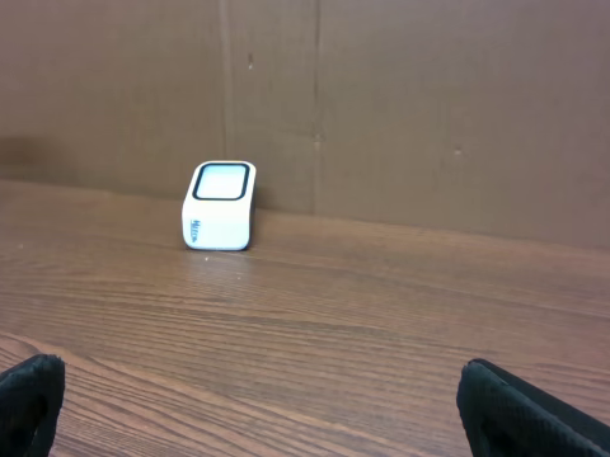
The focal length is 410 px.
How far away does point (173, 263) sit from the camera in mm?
511

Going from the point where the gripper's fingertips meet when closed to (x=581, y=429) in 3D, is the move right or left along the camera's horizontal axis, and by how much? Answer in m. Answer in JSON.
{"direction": "right", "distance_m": 0.051}

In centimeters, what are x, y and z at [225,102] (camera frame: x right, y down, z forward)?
(-12.3, -19.6, 62.9)

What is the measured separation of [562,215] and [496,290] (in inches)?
6.92

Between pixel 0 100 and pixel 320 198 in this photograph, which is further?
pixel 0 100

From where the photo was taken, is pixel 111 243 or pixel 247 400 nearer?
pixel 247 400

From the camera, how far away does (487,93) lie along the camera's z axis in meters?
0.53

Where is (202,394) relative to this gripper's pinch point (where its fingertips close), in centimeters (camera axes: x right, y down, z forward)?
(-7.2, 9.9, 23.0)

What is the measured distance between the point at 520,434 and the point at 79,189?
2.758 ft

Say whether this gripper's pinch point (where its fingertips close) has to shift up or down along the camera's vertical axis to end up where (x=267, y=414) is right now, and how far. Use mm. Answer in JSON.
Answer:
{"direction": "down", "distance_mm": 106}

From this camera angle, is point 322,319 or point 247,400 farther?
point 322,319

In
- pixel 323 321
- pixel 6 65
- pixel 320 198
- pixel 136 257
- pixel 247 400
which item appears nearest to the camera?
pixel 247 400

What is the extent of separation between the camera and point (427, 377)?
0.35 meters

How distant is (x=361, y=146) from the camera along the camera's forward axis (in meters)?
0.60

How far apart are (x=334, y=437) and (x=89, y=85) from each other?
0.69 m

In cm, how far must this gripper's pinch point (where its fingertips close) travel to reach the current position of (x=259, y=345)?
29.6

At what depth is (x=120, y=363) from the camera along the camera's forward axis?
0.35 metres

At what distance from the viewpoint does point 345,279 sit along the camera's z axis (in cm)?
48.5

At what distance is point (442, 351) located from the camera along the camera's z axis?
15.06 inches

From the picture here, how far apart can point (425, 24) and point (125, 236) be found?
487mm

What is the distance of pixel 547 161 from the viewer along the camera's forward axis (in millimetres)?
545

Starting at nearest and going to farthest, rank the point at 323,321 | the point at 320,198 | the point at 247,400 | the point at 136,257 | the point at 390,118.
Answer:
1. the point at 247,400
2. the point at 323,321
3. the point at 136,257
4. the point at 390,118
5. the point at 320,198

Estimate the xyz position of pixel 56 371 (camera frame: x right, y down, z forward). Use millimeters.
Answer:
(-57, 33, 89)

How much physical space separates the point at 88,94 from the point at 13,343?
49.4cm

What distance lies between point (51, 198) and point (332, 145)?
0.52 metres

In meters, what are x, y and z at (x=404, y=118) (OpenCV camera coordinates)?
(0.132, -0.148, 0.568)

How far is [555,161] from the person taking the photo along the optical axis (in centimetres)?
54.2
